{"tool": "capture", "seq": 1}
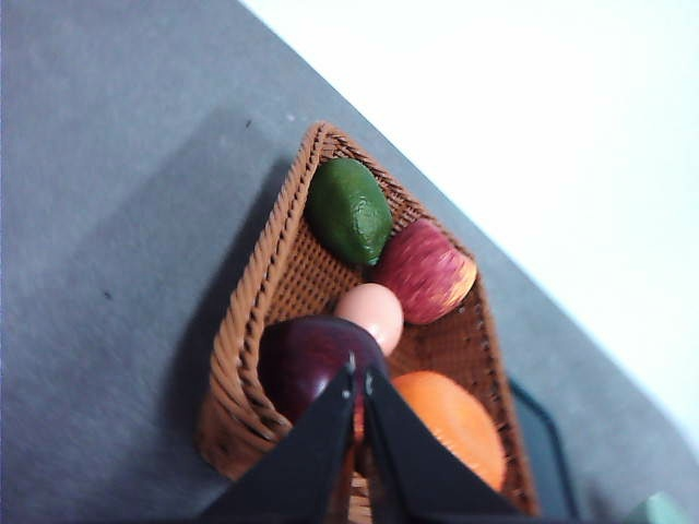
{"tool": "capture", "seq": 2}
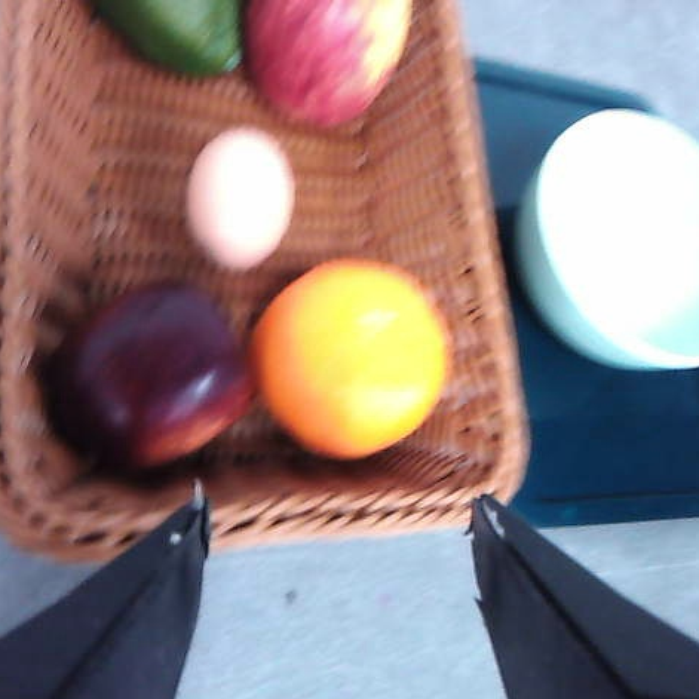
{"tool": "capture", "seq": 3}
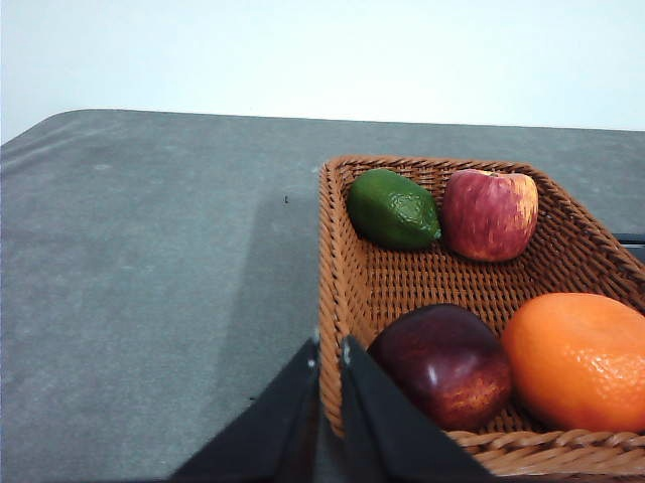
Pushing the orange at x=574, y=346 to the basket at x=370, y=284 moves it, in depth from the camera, farther
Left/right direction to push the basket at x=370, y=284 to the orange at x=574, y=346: right.
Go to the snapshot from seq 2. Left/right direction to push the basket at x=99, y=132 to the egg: right.
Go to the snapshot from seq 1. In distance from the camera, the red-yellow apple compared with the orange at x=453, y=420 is farther.
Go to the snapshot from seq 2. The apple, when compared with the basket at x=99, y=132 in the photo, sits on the right.
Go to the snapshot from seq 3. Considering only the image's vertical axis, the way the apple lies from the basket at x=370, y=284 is up.
